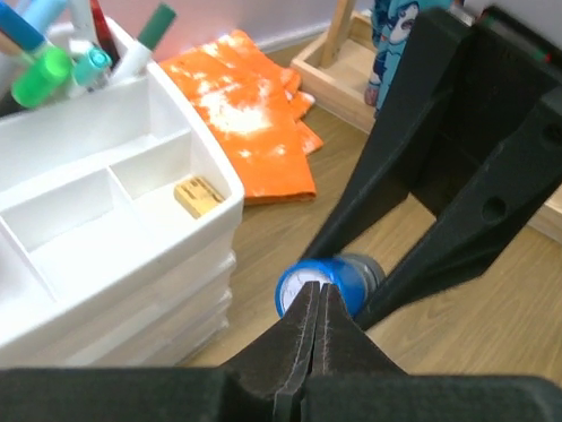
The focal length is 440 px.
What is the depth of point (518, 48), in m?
0.152
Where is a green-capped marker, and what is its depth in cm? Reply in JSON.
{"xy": [49, 72], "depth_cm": 24.9}
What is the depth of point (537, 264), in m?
0.678
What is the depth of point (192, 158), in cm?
32.8
